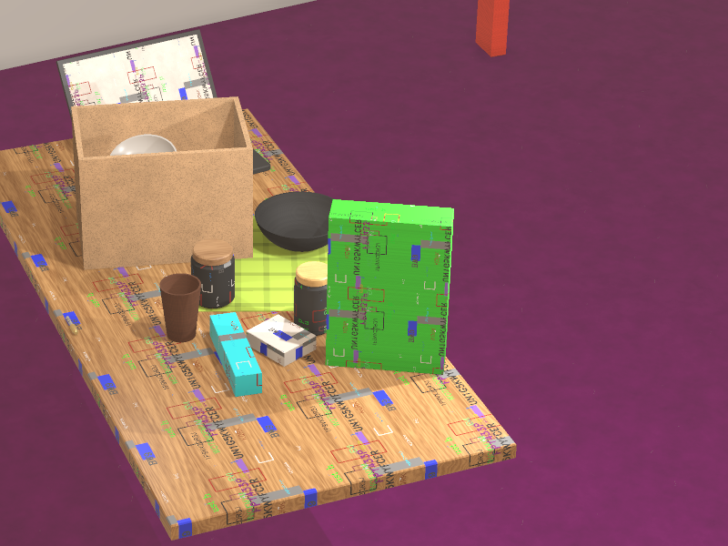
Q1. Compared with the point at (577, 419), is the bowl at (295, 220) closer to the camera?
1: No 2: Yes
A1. 2

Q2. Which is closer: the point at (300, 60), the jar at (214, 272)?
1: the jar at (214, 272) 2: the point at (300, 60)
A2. 1

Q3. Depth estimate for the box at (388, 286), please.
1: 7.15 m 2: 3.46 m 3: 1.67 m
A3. 2

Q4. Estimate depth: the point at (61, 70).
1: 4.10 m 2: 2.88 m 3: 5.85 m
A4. 1

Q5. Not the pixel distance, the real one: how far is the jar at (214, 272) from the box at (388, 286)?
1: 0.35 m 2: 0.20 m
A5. 1

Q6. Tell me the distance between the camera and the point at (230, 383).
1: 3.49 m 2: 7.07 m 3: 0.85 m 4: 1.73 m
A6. 1

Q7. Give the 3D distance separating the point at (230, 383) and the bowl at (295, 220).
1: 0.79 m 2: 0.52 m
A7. 2

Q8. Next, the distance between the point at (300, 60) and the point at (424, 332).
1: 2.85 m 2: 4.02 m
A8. 1

